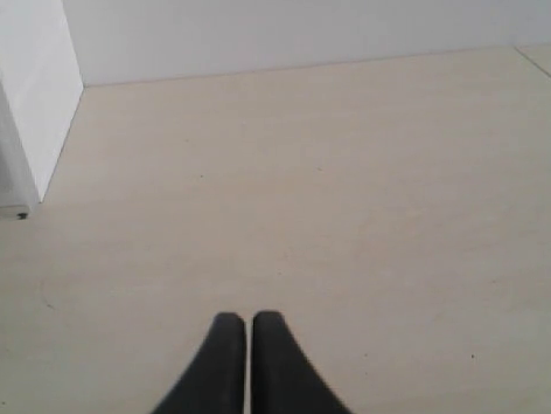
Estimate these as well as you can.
camera depth of the spot at pixel (150, 393): 0.316 meters
camera range to the spot at pixel (493, 6): 0.655 meters
depth reading for the spot at pixel (143, 370): 0.329 meters
the spot at pixel (489, 29) z distance from camera: 0.673 meters
measured depth of the spot at pixel (0, 137): 0.426 meters
the spot at pixel (423, 299) z distance from camera: 0.366 meters
the spot at pixel (91, 252) distance from viewpoint: 0.417 meters
